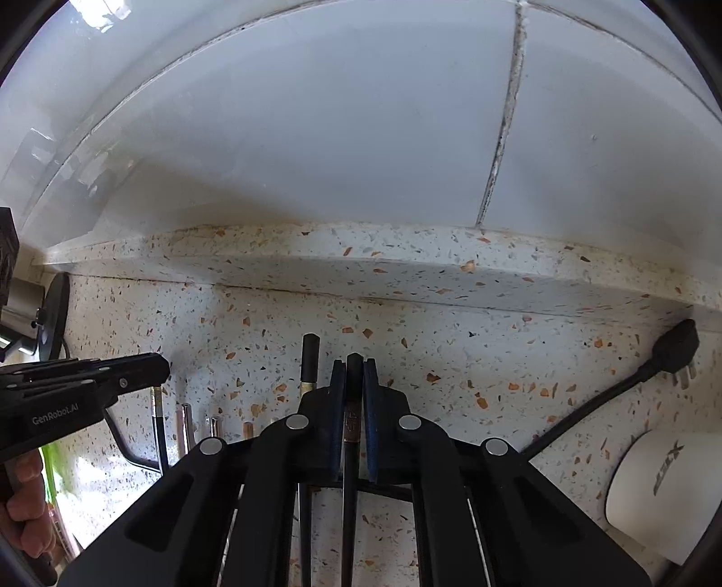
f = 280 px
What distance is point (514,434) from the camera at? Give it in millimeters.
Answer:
108 millimeters.
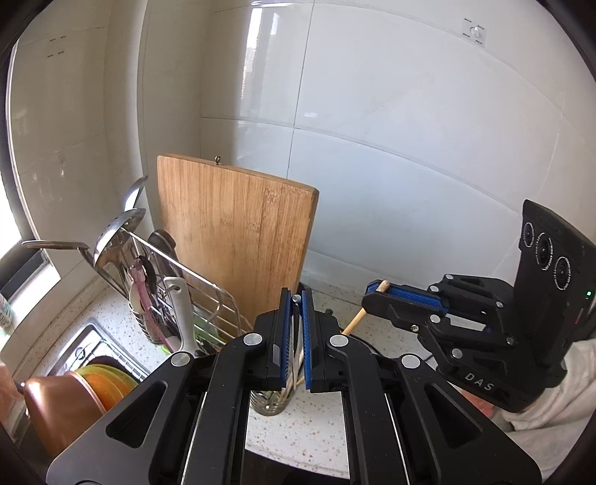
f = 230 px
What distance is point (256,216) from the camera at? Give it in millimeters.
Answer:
251 millimeters.
